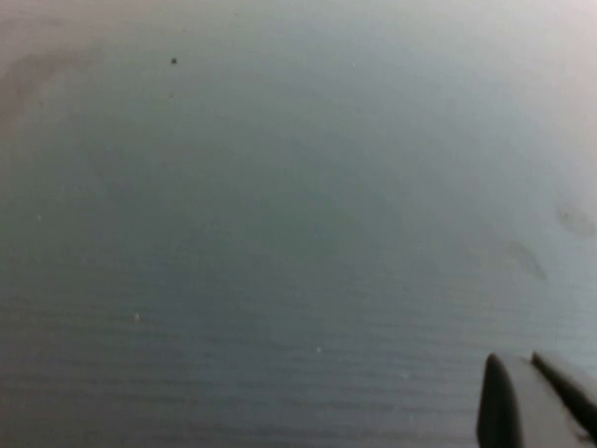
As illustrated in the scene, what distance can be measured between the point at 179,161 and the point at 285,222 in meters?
0.038

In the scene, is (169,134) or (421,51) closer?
(169,134)

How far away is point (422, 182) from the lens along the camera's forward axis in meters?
0.201

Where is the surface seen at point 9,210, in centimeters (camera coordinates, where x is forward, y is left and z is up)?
(14.9, 7.3, 0.3)

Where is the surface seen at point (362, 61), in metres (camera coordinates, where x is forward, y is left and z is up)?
(0.260, -0.028, 0.071)

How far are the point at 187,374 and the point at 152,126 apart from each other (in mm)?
92

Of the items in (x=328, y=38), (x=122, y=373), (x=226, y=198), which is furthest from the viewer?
(x=328, y=38)

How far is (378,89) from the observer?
0.244 m

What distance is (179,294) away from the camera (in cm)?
14.2

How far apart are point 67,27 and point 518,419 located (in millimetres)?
205

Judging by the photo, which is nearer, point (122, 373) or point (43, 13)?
point (122, 373)

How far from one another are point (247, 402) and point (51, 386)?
0.040m

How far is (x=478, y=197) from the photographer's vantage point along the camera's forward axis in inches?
8.00

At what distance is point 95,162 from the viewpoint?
17.0cm

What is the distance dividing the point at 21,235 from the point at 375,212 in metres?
0.100

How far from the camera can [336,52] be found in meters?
0.261

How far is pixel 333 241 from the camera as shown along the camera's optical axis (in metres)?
0.169

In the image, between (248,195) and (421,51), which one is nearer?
(248,195)

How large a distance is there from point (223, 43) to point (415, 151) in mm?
90

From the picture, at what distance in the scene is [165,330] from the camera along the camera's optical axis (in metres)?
0.133

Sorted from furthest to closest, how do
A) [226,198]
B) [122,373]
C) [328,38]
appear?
[328,38]
[226,198]
[122,373]

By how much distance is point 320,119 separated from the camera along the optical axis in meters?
0.217

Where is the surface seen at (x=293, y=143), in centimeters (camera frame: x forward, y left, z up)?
(20.1, 0.2, 2.7)
